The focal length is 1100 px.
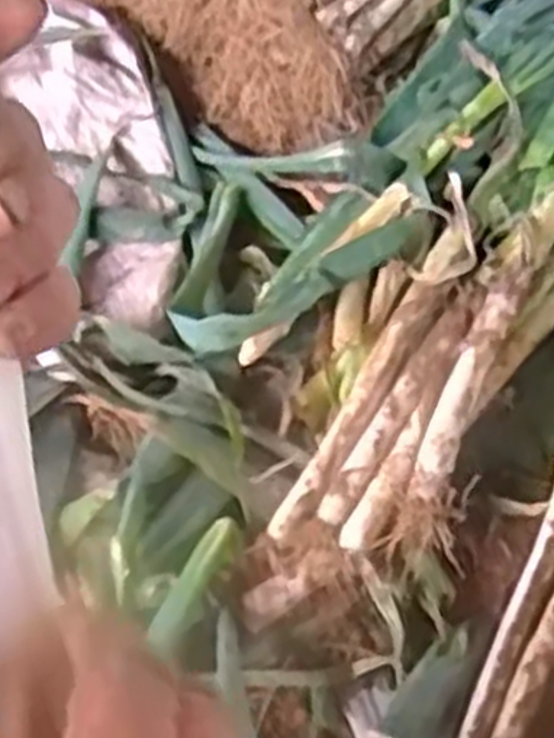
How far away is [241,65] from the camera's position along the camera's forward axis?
3.906 feet

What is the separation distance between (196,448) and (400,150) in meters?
0.372

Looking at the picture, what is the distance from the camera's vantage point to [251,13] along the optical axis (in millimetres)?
1174

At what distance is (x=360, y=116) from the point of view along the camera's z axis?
3.925 feet

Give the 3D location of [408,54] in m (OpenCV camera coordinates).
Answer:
(0.151, -0.363, 1.237)

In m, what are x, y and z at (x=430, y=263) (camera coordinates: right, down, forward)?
(0.134, -0.093, 0.960)

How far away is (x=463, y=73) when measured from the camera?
3.617ft

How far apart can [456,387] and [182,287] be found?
257mm

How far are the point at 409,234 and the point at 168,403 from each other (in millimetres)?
266

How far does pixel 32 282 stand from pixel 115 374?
66.2 centimetres

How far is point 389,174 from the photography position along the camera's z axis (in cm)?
104.7

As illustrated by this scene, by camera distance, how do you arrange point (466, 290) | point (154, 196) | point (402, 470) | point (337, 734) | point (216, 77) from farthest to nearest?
point (216, 77)
point (154, 196)
point (466, 290)
point (402, 470)
point (337, 734)

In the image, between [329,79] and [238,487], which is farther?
[329,79]

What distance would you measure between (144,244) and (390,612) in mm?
424

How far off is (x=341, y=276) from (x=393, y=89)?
1.158ft

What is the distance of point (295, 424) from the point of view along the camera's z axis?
0.910 m

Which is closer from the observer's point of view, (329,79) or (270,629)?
(270,629)

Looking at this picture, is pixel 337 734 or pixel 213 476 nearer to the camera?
pixel 337 734

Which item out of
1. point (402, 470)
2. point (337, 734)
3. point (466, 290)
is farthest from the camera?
point (466, 290)

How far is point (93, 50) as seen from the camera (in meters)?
1.180

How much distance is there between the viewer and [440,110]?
1.077 m

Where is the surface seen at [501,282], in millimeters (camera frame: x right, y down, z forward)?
(192, -74, 934)

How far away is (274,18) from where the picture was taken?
45.90 inches
